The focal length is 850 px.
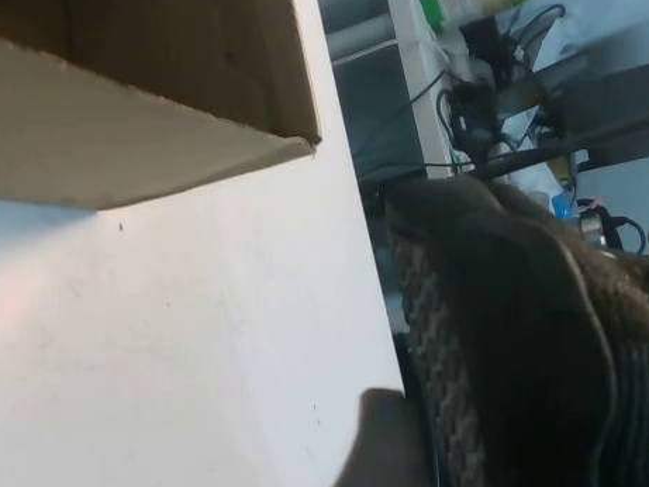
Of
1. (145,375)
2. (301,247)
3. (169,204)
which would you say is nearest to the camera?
(145,375)

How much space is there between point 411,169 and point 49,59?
1112mm

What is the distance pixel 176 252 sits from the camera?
0.496 metres

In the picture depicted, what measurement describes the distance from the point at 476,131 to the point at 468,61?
4.88 inches

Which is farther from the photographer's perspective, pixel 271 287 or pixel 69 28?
pixel 271 287

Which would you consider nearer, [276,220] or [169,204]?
[169,204]

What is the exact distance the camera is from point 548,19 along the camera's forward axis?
161.8 cm

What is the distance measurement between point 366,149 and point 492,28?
0.346 m

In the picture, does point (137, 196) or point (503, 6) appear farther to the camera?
point (503, 6)

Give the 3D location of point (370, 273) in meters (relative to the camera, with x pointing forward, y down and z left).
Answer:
(0.805, 0.029, -0.044)

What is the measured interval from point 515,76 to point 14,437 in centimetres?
138.9

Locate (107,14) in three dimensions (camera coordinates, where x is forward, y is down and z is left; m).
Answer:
(0.434, -0.115, 0.109)

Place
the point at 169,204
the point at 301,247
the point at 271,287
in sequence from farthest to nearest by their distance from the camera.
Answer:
the point at 301,247 > the point at 271,287 > the point at 169,204

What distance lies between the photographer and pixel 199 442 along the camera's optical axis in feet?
1.534

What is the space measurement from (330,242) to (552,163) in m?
1.100

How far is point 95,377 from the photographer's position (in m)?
0.401

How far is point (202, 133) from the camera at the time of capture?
12.45 inches

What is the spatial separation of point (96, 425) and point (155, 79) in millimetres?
170

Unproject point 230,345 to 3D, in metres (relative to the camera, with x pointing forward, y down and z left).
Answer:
(0.525, 0.063, 0.058)

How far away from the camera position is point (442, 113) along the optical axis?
1311mm

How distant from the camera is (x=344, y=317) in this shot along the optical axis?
2.339 ft

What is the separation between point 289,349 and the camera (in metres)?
0.601

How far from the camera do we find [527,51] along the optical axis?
163.9cm
